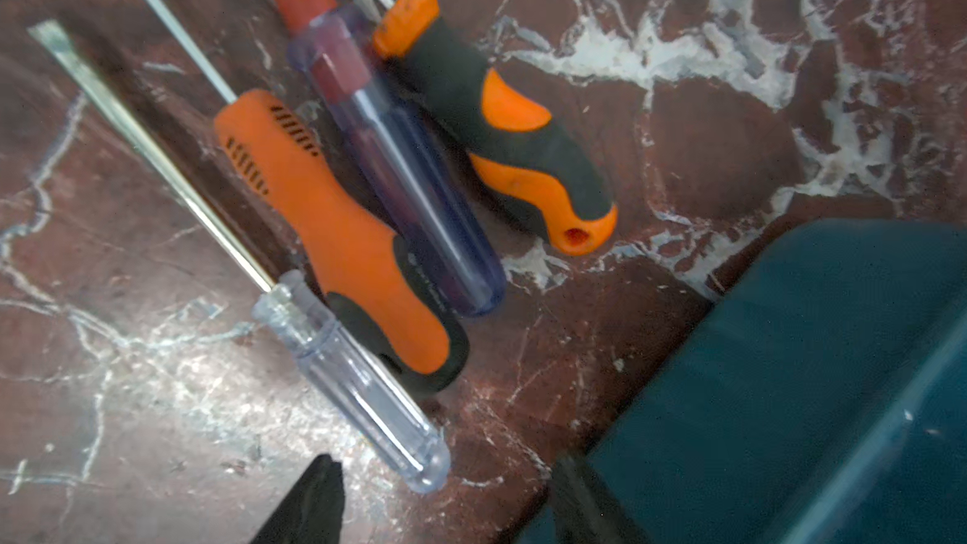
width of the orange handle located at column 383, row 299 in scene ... 19 millimeters
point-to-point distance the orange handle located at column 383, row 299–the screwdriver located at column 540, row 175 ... 48 millimeters
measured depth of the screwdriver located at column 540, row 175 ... 105 millimeters
